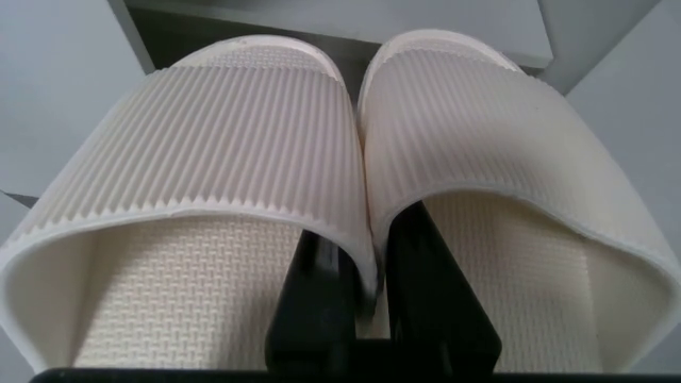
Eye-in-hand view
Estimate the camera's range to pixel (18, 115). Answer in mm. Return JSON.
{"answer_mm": 245}
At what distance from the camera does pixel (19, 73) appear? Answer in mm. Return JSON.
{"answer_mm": 208}
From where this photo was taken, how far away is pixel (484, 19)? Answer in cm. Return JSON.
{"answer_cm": 24}
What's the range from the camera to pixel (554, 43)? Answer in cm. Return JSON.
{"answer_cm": 24}
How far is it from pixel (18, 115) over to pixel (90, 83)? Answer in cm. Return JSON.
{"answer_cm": 9}
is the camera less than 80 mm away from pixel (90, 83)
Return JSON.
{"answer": false}
